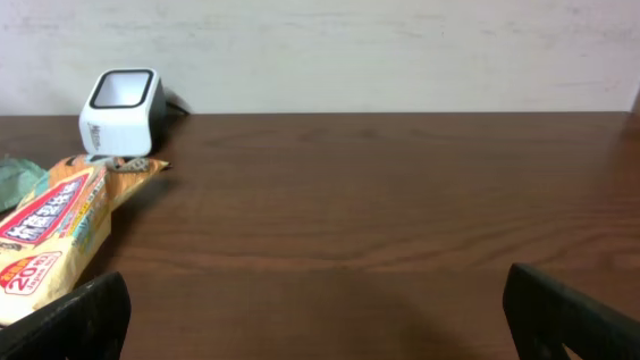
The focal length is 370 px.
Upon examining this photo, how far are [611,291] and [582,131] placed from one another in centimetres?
33.2

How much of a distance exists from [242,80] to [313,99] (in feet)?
0.39

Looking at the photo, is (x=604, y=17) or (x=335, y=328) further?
(x=604, y=17)

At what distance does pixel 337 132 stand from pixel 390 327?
0.32 meters

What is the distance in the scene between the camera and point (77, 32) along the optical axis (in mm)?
527

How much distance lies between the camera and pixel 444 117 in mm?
586

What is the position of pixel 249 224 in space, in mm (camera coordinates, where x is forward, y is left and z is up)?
(367, 71, -44)

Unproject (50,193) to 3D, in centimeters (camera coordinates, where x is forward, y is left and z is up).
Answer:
(33.3, 25.1, -1.3)

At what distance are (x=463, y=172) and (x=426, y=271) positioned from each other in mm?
181

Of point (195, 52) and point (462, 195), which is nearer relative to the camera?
point (462, 195)

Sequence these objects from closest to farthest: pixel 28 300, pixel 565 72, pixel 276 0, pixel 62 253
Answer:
pixel 28 300 → pixel 62 253 → pixel 276 0 → pixel 565 72

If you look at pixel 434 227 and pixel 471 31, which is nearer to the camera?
pixel 434 227

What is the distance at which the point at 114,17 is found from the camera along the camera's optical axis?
518 millimetres

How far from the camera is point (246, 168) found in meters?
0.46

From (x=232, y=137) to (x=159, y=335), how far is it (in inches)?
12.39

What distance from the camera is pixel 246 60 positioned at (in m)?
0.56

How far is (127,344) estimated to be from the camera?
0.26 m

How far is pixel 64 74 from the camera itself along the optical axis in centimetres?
55.9

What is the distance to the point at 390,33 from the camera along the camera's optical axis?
54.2cm

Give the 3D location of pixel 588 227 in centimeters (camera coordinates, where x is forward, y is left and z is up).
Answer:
(36.7, -26.3, -4.7)

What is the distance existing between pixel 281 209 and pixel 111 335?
0.30 metres

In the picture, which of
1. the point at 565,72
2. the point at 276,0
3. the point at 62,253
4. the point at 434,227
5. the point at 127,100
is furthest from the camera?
the point at 565,72

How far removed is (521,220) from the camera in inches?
14.81
